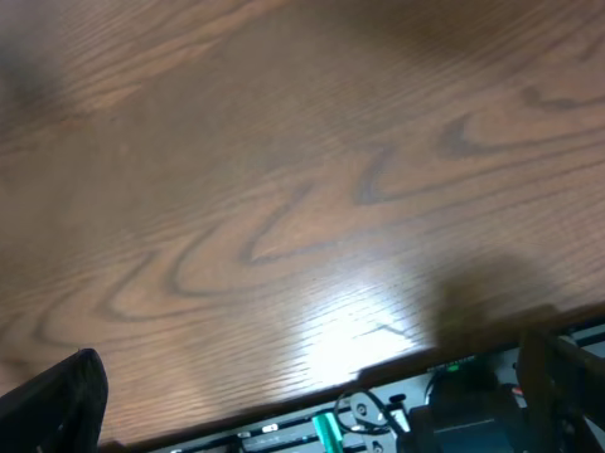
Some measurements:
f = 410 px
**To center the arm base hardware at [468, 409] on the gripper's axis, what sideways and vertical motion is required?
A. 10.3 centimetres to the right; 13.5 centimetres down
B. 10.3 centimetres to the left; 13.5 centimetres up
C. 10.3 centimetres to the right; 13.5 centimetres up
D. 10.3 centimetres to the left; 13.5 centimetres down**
A

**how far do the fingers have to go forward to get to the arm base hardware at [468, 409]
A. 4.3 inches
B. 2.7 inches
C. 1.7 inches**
A

